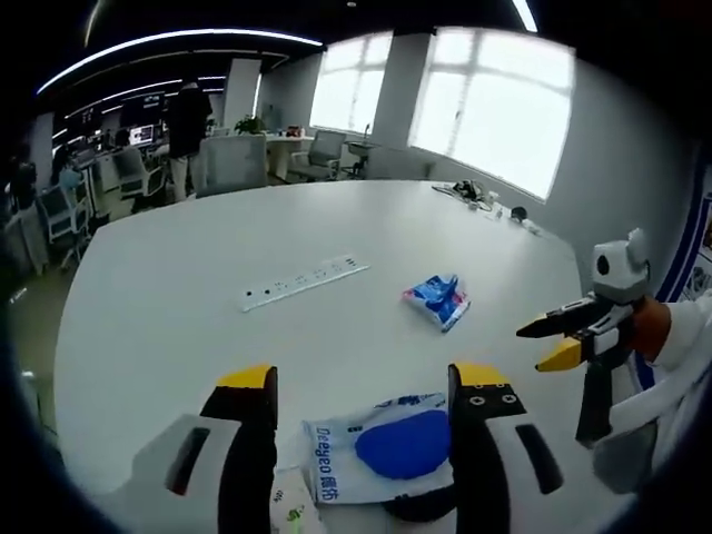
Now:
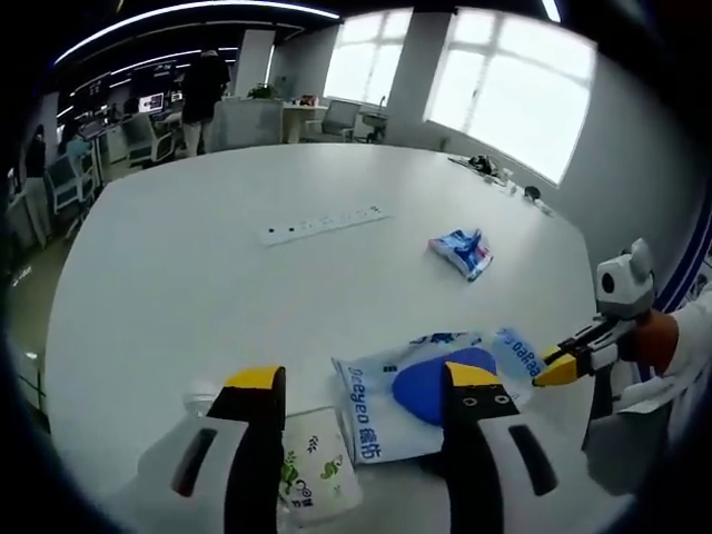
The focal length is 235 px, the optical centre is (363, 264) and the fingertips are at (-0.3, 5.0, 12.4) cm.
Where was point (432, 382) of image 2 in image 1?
[394, 440]
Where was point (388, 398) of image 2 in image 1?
[351, 454]
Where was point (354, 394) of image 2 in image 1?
[319, 450]
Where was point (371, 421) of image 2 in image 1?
[332, 471]
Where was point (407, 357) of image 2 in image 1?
[372, 419]
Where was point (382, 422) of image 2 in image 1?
[343, 473]
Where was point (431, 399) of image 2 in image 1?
[390, 457]
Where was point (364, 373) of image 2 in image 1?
[331, 432]
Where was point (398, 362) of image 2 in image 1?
[364, 422]
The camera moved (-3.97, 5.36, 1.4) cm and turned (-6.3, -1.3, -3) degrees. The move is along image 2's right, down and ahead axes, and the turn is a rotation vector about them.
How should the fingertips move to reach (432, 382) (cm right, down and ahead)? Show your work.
Match in image 1: (394, 440)
Lens distortion: too large to triangulate
Depth by eye ≈ 19.5 cm
Right of the camera ≈ 6.5 cm
Down from the camera ≈ 11.1 cm
Offset = (right, down, depth) − fingertips = (6.5, 11.1, 19.5) − (-0.3, 5.0, 12.4) = (6.8, 6.1, 7.1) cm
If I closed now, would that point be between the fingertips? no
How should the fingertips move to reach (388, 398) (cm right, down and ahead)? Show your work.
Match in image 1: (351, 454)
Lens distortion: too large to triangulate
Depth by eye ≈ 18.9 cm
Right of the camera ≈ 2.3 cm
Down from the camera ≈ 12.3 cm
Offset = (right, down, depth) − fingertips = (2.3, 12.3, 18.9) − (-0.3, 5.0, 12.4) = (2.6, 7.3, 6.5) cm
If I closed now, would that point be between the fingertips? no
